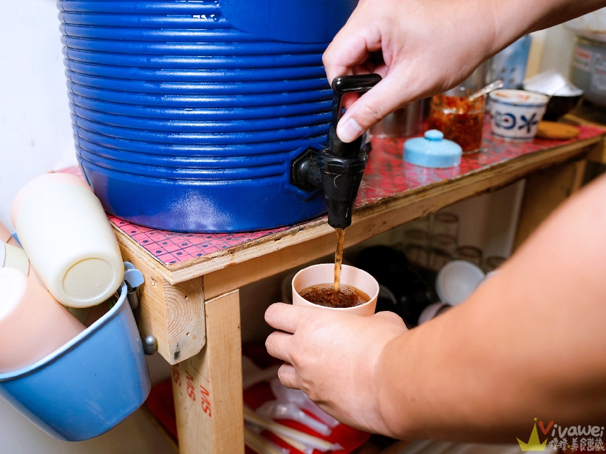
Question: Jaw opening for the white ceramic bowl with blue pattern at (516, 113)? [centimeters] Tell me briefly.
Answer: I'd say 9.2 centimetres.

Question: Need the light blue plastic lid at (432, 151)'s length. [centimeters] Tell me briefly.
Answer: I'd say 8.3 centimetres.

